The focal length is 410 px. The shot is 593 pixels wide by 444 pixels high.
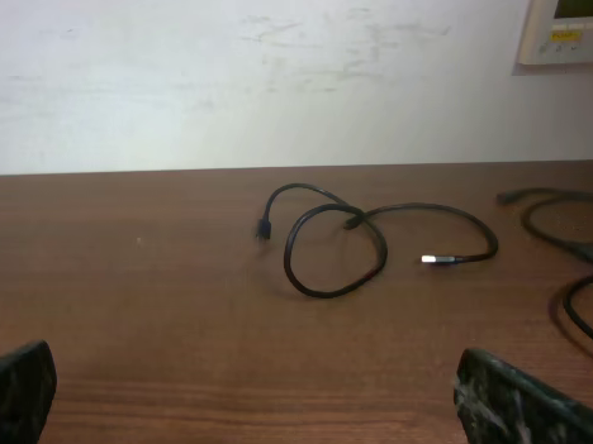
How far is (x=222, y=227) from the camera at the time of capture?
18.61 inches

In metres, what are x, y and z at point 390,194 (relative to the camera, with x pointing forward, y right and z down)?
(0.552, 0.122, -0.037)

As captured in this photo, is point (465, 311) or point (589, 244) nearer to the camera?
point (465, 311)

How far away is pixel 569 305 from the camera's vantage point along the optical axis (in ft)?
1.20

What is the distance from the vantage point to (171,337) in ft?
1.06

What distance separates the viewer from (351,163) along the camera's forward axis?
0.64 m

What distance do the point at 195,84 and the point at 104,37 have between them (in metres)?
0.13

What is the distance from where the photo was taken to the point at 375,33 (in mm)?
543

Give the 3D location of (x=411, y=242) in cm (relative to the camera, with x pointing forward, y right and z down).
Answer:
(45.2, 12.1, 2.2)

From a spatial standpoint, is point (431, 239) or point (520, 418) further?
point (431, 239)

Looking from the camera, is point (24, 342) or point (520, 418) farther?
point (24, 342)

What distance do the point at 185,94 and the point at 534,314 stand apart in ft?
1.57

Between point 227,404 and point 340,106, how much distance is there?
0.44 m

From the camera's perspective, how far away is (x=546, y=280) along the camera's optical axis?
400 mm

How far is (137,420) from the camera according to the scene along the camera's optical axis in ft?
0.86

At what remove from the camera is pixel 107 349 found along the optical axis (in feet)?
1.02

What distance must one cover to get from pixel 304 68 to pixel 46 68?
353 mm
